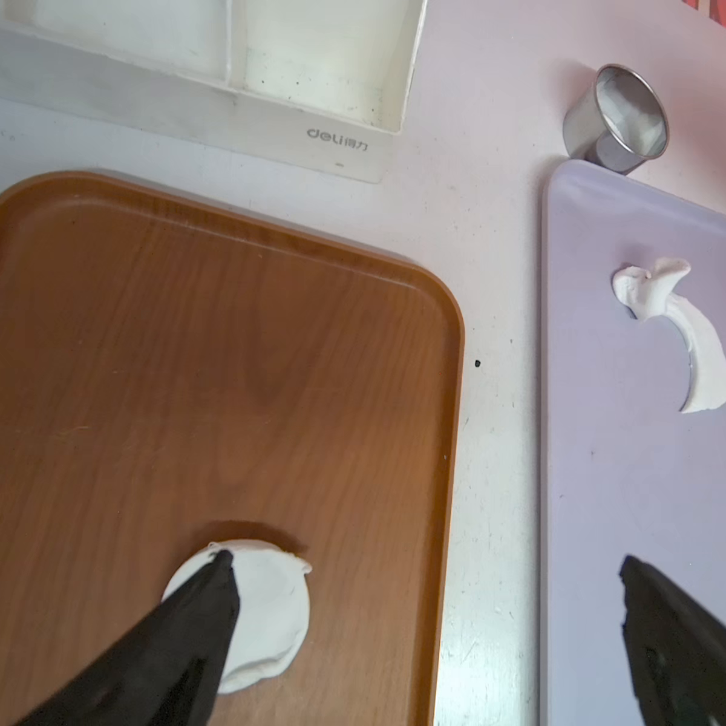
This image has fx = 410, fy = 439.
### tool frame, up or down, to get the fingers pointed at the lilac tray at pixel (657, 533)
It's down in the gripper's frame.

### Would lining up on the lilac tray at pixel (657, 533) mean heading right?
yes

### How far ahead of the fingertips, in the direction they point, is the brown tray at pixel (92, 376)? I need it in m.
About 0.094 metres.

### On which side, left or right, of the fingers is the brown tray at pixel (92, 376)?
Left.

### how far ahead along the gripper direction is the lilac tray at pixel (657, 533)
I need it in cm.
Looks like 13.1 centimetres.

